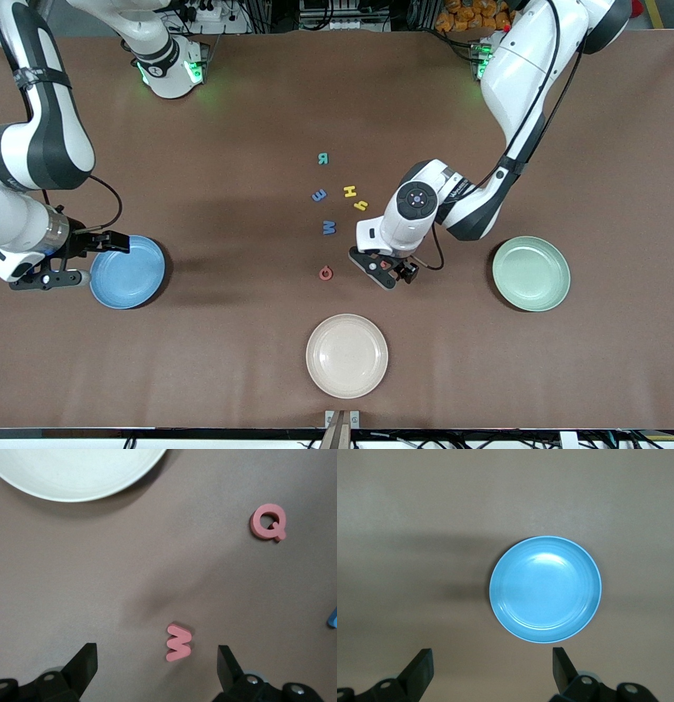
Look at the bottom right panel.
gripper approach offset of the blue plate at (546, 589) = 21.4cm
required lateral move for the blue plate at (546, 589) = right
